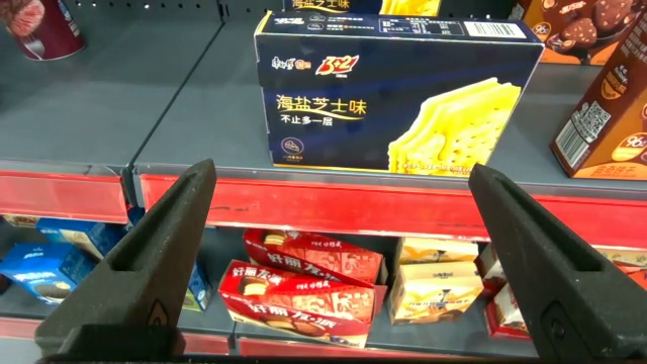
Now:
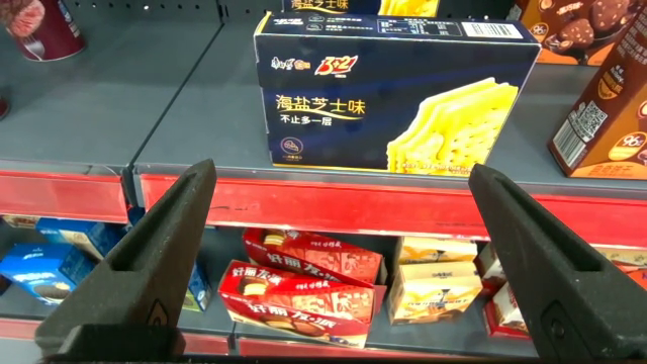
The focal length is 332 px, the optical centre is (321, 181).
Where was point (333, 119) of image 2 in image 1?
[333, 119]
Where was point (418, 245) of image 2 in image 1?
[418, 245]
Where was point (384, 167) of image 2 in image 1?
[385, 167]
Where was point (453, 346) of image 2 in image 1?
[453, 346]
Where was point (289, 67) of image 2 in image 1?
[290, 67]
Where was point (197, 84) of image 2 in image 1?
[197, 84]
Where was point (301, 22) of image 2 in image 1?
[302, 22]
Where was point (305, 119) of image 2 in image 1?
[306, 119]
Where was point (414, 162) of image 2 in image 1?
[416, 162]
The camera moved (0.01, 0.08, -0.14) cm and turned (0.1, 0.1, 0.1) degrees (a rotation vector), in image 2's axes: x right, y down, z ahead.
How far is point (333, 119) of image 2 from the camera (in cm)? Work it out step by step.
Same point in image 1: (333, 119)
Lens distortion: small
Corrected for the turn = (333, 119) rotated by (-0.1, -0.1, -0.1) degrees = (332, 120)
Shift in x = 332 - 333 = -1 px, too small to triangulate
Depth ≈ 21.5 cm
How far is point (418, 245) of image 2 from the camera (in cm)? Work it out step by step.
Same point in image 1: (418, 245)
Lens distortion: small
Corrected for the turn = (418, 245) rotated by (-0.1, -0.1, -0.1) degrees = (418, 245)
Shift in x = 418 - 418 = 0 px, too small to triangulate
Depth ≈ 50.7 cm
